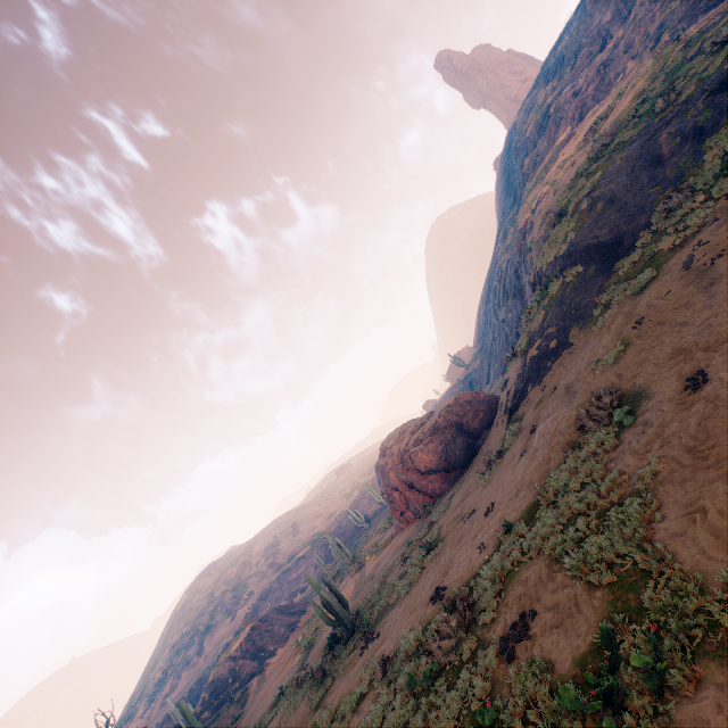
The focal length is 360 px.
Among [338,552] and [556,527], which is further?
[338,552]

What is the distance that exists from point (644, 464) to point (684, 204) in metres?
11.6

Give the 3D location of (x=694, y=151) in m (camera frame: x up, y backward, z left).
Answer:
(8.30, -14.23, -12.92)

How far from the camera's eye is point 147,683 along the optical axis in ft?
204

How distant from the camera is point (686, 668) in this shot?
3488 millimetres

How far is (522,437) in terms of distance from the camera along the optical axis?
14.9 meters

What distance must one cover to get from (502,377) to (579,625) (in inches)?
1552

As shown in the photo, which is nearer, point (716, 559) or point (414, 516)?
point (716, 559)

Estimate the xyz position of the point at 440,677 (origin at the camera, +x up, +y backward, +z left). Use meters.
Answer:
(-6.21, -7.21, -1.52)

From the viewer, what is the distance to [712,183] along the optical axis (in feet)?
40.5

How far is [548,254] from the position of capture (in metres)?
20.3

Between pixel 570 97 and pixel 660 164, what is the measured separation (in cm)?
3123

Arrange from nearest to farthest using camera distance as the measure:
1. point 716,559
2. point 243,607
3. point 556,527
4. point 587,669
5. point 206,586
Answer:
1. point 716,559
2. point 587,669
3. point 556,527
4. point 243,607
5. point 206,586

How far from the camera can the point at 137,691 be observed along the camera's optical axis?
210 ft

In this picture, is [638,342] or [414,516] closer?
[638,342]

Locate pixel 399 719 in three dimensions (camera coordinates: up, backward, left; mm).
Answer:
(-6966, -7133, -702)

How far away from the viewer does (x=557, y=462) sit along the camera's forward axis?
10180 mm

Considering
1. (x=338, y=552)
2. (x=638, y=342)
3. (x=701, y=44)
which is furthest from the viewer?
(x=338, y=552)

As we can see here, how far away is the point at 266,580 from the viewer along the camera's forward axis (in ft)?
200

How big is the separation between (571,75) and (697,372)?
165ft

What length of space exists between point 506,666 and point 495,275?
2022 inches

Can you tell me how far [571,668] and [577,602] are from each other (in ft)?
3.41

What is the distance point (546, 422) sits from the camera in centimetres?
1246
